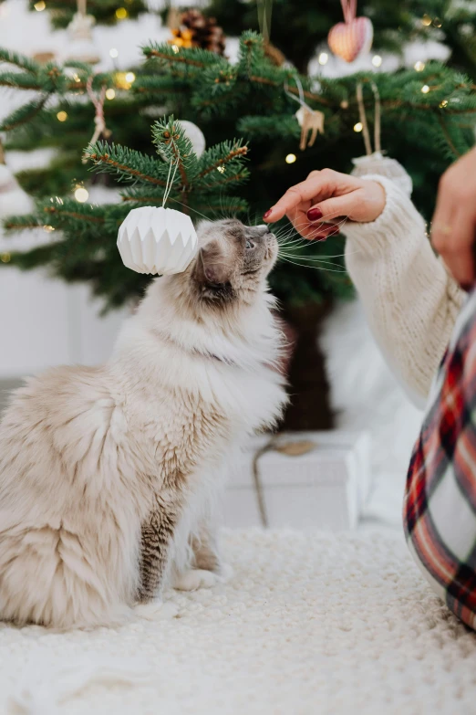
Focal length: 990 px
At what distance from the camera does the pink heart ornament at (351, 38) appear? Round it. Use a full sentence. From the lens, the pink heart ornament at (351, 38) is about 4 ft away.
depth from camera for the pinecone
Round it. Tell me briefly. The depth of the pinecone is 5 ft.
Is the pink heart ornament at (351, 38)'s width bigger than 0.5 ft? (yes/no) no
the sweater sleeve broader than 0.3 ft
(yes/no) yes
With the gripper opened to 0.5 ft, will the hanging ornament at (158, 236) fit between the fingers? (yes/no) yes
When you look at this photo, can you tell me which of the two, the white gift box or the sweater sleeve, is positioned farther away from the camera that took it? Use a full sentence. Depth comparison of the white gift box and the sweater sleeve: the farther is the white gift box.
